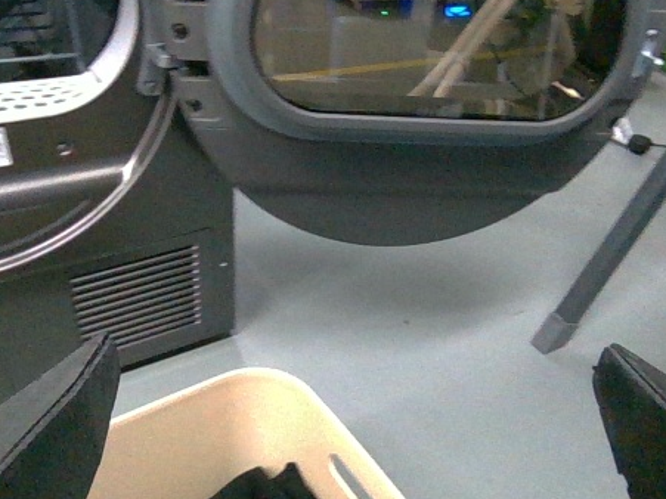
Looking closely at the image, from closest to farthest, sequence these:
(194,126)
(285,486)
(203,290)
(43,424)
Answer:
(43,424) < (285,486) < (194,126) < (203,290)

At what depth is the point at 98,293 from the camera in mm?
706

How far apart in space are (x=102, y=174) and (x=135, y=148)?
0.150 feet

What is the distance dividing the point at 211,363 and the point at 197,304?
0.111 meters

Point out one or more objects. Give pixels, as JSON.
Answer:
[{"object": "hamper", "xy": [213, 445]}, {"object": "hanger leg", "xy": [653, 197]}]

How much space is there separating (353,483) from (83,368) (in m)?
0.432

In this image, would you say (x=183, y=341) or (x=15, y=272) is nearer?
(x=15, y=272)

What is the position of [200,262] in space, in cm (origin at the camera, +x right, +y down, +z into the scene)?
(-17.4, 1.6, 76.2)

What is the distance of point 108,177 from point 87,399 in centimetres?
59.1

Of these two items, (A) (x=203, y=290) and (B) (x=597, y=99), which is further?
(A) (x=203, y=290)

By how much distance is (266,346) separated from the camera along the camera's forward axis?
885 mm

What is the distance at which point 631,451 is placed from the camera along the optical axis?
0.093 metres

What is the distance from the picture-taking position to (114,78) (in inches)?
22.67

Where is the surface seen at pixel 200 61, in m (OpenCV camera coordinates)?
(-0.125, -0.177, 0.548)

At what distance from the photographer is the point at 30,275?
647mm

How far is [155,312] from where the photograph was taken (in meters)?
0.763

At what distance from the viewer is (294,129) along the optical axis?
57.8cm

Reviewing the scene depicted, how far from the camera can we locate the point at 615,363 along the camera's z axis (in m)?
0.098
